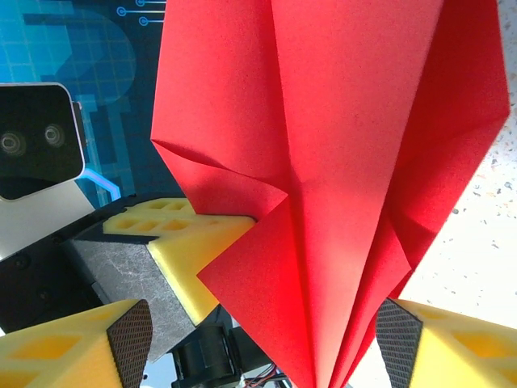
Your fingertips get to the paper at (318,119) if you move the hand 0.02 m to the right, 0.05 m up and 0.02 m forward.
